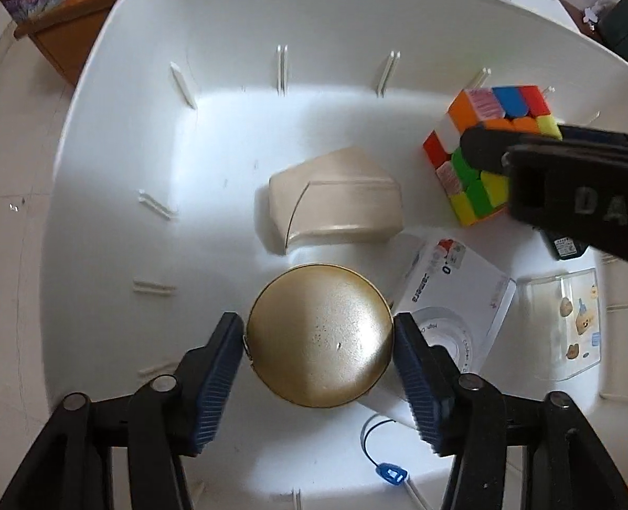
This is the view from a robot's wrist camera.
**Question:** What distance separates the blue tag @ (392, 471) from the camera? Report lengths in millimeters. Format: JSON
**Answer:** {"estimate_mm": 135}

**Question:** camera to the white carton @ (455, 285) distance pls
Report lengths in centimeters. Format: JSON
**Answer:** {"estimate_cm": 13.5}

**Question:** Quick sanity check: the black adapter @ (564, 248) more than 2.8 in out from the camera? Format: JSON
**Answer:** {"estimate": true}

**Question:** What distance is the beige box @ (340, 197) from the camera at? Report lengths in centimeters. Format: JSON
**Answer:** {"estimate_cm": 13.3}

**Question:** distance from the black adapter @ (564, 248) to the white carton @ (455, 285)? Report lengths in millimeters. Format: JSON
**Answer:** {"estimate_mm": 92}

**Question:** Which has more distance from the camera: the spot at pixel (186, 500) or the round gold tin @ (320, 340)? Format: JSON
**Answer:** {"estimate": "round gold tin @ (320, 340)"}

